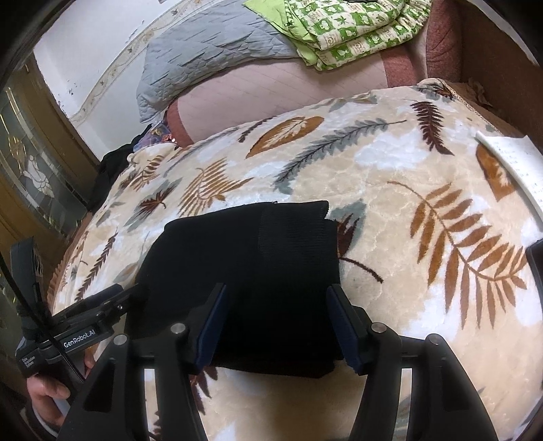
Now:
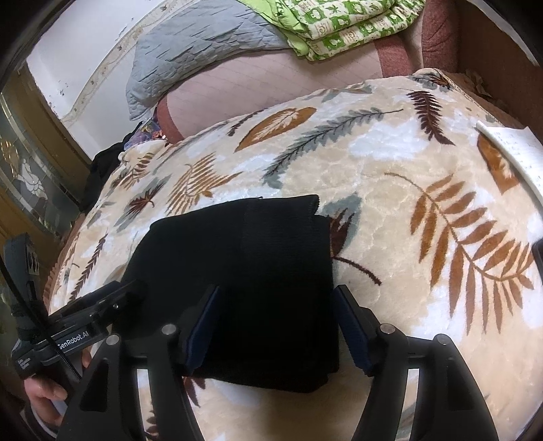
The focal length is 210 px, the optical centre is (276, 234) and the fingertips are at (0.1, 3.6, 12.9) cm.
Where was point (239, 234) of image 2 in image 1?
[255, 235]
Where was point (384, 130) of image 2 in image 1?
[387, 140]
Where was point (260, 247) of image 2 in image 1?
[274, 247]
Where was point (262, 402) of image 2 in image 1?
[271, 390]
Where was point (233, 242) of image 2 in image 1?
[250, 242]
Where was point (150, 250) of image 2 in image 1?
[163, 250]
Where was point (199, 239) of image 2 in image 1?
[216, 239]
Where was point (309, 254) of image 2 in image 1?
[318, 253]
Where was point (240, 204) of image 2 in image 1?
[253, 208]
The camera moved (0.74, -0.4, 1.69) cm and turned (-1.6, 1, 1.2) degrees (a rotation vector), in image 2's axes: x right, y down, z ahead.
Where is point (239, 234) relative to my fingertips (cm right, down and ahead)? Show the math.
Match in image 1: (255, 235)
Lens distortion: too large to triangulate
Depth ~ 14.9 cm
Right of the camera = (x - centre x) * depth / focal length = (239 - 276) * 14.9 / 210 = -2.6 cm
Down from the camera = (y - centre y) * depth / focal length = (234 - 234) * 14.9 / 210 = 0.0 cm
From the fingertips = (right, down, depth) - fingertips = (-2.6, 0.0, 14.9) - (0.1, 3.6, 12.9) = (-2.7, -3.6, 2.0) cm
Would the fingertips close on that exact spot? no
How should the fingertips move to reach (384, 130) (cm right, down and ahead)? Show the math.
Match in image 1: (387, 140)
Lens distortion: too large to triangulate
Depth ~ 23.1 cm
Right of the camera ~ 14.5 cm
Down from the camera ~ -14.1 cm
From the fingertips = (right, down, depth) - fingertips = (14.5, -14.1, 23.1) - (0.1, 3.6, 12.9) = (14.4, -17.7, 10.2) cm
Would the fingertips close on that exact spot? no
